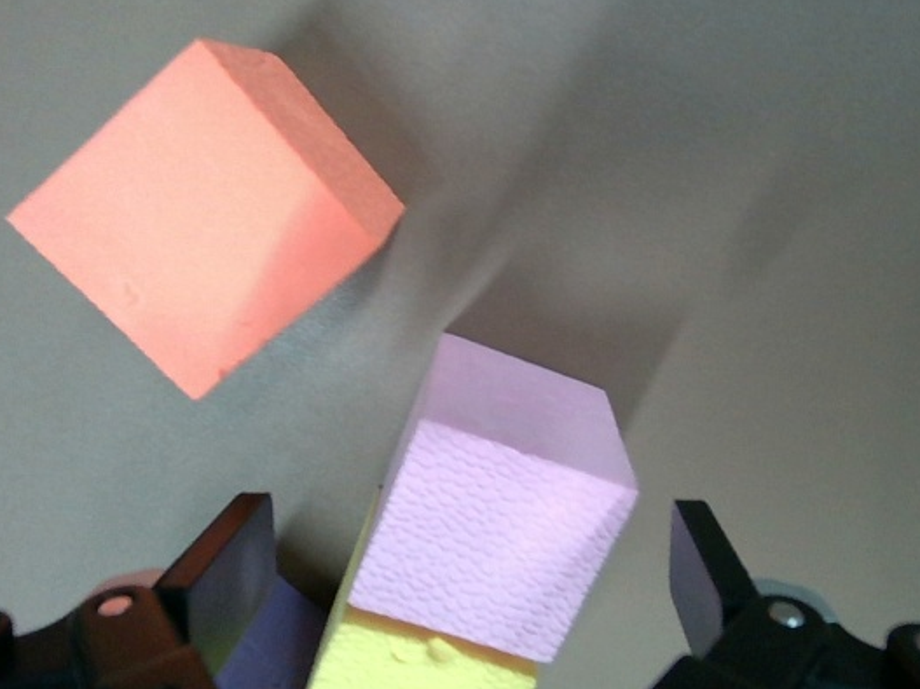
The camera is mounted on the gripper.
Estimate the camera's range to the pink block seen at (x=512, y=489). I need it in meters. It's roughly 0.170 meters from the lens.
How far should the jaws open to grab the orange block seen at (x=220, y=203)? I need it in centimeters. That'd be about 7.7 centimeters.
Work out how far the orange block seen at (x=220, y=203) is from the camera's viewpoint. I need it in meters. It's 0.152 meters away.
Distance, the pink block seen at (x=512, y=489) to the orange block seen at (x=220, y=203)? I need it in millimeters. It comes to 98 millimeters.
